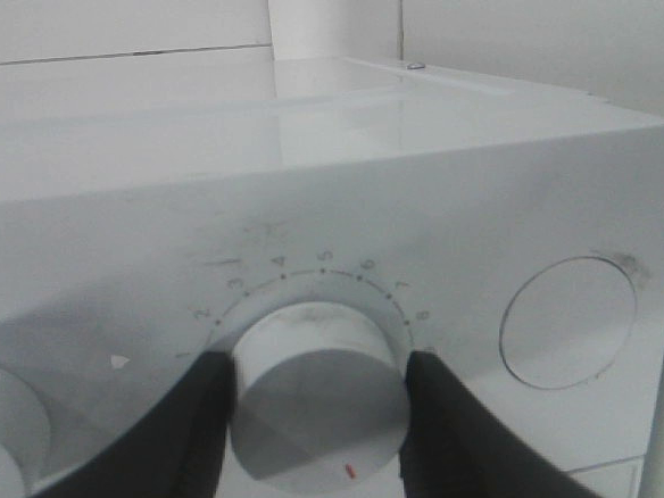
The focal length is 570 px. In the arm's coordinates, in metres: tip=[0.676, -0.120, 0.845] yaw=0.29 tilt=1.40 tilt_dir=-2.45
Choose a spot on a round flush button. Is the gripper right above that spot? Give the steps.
Round flush button: pixel (567, 322)
Spot straight below the gripper: (489, 371)
Offset right in the image ≈ -0.004 m
Offset up in the image ≈ 0.007 m
Image right, in the arm's axes = (cos(yaw), sin(yaw)) = (cos(0.29), sin(0.29)) = (0.958, 0.286)
Image up, in the arm's axes = (-sin(yaw), cos(yaw)) = (-0.286, 0.958)
Move = offset right * image right + offset up * image up = -0.004 * (0.958, 0.286) + 0.007 * (-0.286, 0.958) = (-0.006, 0.006) m
Target = tip + move = (0.676, -0.120) + (-0.006, 0.006) = (0.670, -0.114) m
Length of the move = sqrt((-0.006)^2 + 0.006^2) = 0.008 m
Lined up (within 0.02 m)? 0.008 < 0.02, so yes
